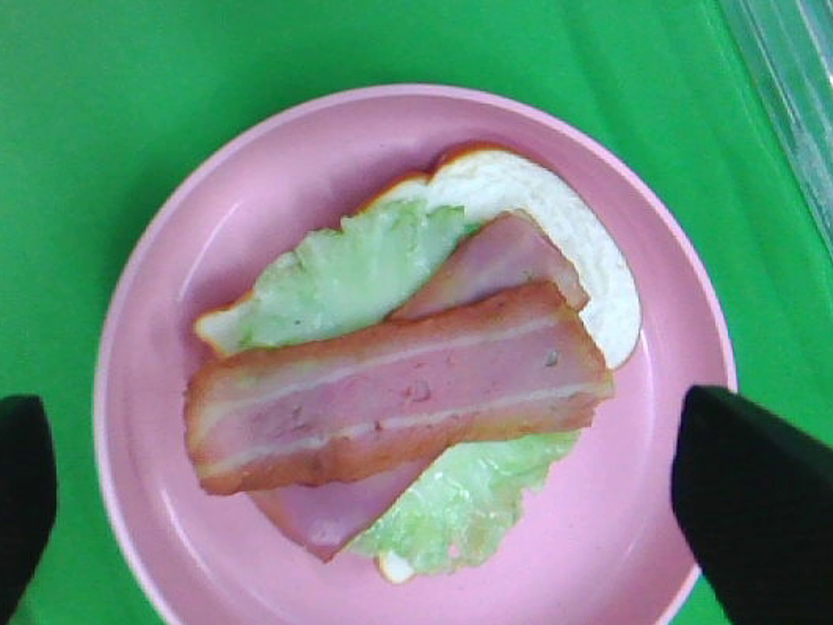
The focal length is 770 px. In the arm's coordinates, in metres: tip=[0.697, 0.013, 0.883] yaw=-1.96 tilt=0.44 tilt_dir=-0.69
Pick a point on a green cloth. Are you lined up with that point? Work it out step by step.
Green cloth: pixel (65, 52)
Going straight down, the gripper lands at: (298, 364)
Offset right in the image ~ -0.081 m
Offset up in the image ~ 0.105 m
Image right, in the arm's axes = (cos(yaw), sin(yaw)) = (cos(-1.96), sin(-1.96)) = (-0.379, -0.925)
Image up, in the arm's axes = (-sin(yaw), cos(yaw)) = (0.925, -0.379)
Move = offset right * image right + offset up * image up = -0.081 * (-0.379, -0.925) + 0.105 * (0.925, -0.379) = (0.128, 0.035) m
Goal = tip + move = (0.697, 0.013) + (0.128, 0.035) = (0.825, 0.048) m
Distance to move = sqrt(0.128**2 + 0.035**2) = 0.133 m
Lined up (within 0.02 m)? 0.133 >= 0.02, so no
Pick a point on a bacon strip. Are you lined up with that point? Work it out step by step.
Bacon strip: pixel (509, 366)
Going straight down, the gripper lands at: (298, 364)
Offset right in the image ~ 0.069 m
Offset up in the image ~ 0.000 m
Image right, in the arm's axes = (cos(yaw), sin(yaw)) = (cos(-1.96), sin(-1.96)) = (-0.379, -0.925)
Image up, in the arm's axes = (-sin(yaw), cos(yaw)) = (0.925, -0.379)
Move = offset right * image right + offset up * image up = 0.069 * (-0.379, -0.925) + 0.000 * (0.925, -0.379) = (-0.026, -0.064) m
Goal = tip + move = (0.697, 0.013) + (-0.026, -0.064) = (0.671, -0.051) m
Distance to move = sqrt((-0.026)**2 + (-0.064)**2) = 0.069 m
Lined up (within 0.02 m)? 0.069 >= 0.02, so no
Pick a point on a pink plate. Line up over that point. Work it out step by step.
Pink plate: pixel (595, 570)
Going straight down, the gripper lands at: (298, 364)
Offset right in the image ~ 0.109 m
Offset up in the image ~ -0.073 m
Image right, in the arm's axes = (cos(yaw), sin(yaw)) = (cos(-1.96), sin(-1.96)) = (-0.379, -0.925)
Image up, in the arm's axes = (-sin(yaw), cos(yaw)) = (0.925, -0.379)
Move = offset right * image right + offset up * image up = 0.109 * (-0.379, -0.925) + (-0.073) * (0.925, -0.379) = (-0.109, -0.073) m
Goal = tip + move = (0.697, 0.013) + (-0.109, -0.073) = (0.588, -0.060) m
Distance to move = sqrt((-0.109)**2 + (-0.073)**2) = 0.131 m
Already lined up (within 0.02 m)? 0.131 >= 0.02, so no
